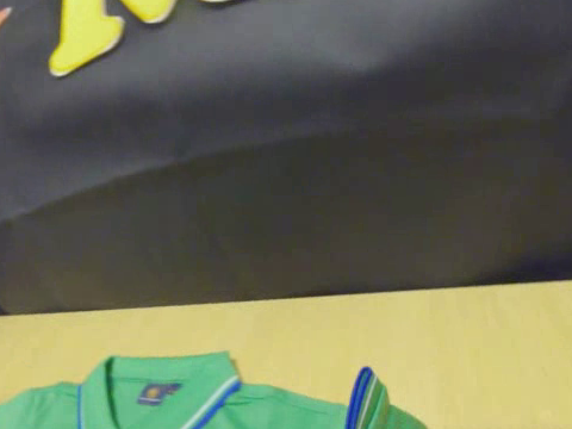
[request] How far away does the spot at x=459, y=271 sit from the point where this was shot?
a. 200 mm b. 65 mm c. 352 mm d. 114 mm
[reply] c. 352 mm
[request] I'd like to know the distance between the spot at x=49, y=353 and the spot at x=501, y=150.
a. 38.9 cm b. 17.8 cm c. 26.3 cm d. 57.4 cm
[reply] d. 57.4 cm
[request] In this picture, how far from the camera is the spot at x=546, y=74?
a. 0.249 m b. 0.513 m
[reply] a. 0.249 m
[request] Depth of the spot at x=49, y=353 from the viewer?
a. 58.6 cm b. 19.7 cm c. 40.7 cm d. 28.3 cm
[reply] c. 40.7 cm
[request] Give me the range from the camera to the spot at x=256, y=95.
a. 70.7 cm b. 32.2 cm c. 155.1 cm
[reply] b. 32.2 cm
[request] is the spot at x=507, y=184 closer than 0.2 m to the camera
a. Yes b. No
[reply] b. No
